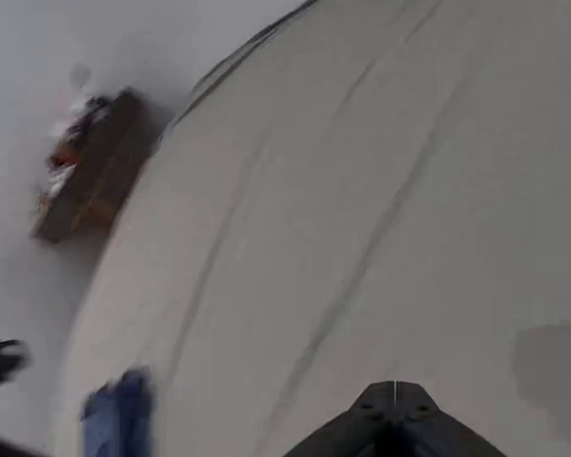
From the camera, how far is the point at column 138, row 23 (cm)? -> I'd estimate 129.0 centimetres.
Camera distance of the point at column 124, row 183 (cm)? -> Approximately 165.2 centimetres.
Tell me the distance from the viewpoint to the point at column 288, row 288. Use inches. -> It's roughly 17.1 inches from the lens.
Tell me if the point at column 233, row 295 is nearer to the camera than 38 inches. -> yes
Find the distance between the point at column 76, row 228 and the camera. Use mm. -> That's 1508 millimetres.
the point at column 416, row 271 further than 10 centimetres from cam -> yes
